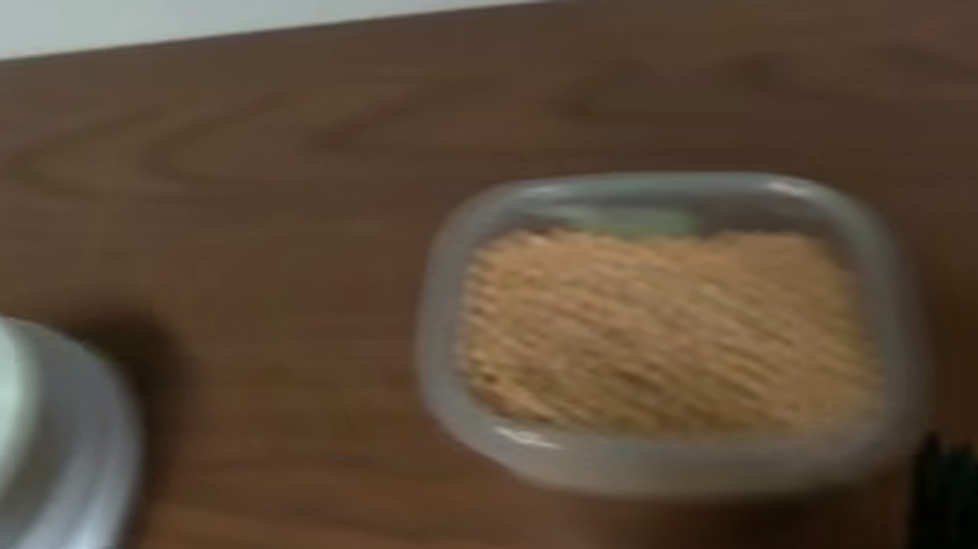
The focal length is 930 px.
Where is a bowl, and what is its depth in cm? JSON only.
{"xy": [650, 204], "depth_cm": 35.9}
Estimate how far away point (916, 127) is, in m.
0.438
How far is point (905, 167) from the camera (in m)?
0.425
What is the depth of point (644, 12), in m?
0.530
